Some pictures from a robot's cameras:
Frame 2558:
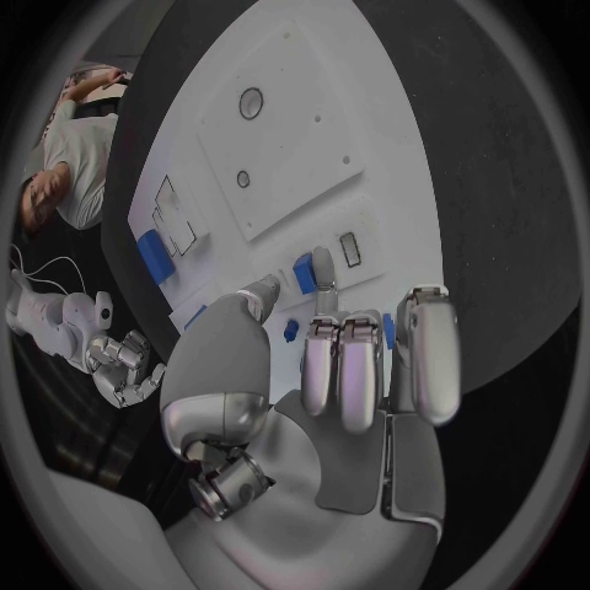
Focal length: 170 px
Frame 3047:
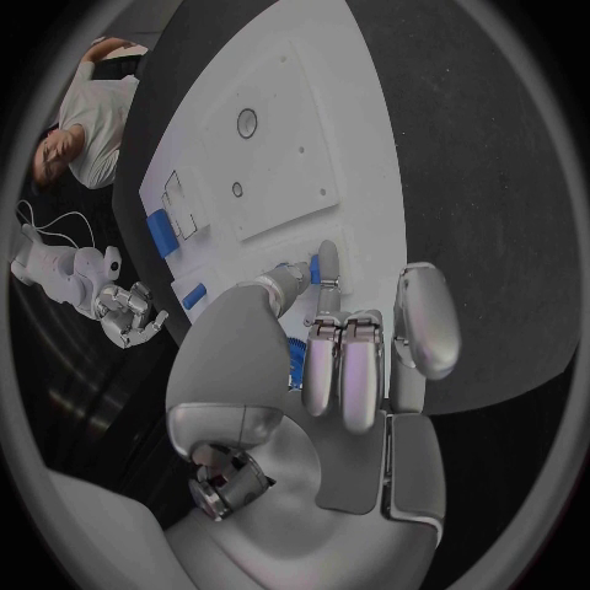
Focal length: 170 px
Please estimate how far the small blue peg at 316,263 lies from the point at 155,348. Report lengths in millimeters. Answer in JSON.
{"value_mm": 1311}

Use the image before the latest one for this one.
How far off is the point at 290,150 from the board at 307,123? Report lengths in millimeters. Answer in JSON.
{"value_mm": 21}

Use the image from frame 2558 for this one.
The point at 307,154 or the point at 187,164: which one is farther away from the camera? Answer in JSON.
{"value": "point at 187,164"}

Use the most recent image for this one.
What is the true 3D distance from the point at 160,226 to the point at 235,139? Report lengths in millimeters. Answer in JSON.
{"value_mm": 174}

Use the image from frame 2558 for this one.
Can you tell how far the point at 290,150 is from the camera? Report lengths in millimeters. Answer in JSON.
{"value_mm": 104}

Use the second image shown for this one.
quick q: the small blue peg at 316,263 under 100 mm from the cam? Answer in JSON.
{"value": false}

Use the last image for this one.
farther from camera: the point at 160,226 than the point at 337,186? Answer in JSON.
{"value": true}

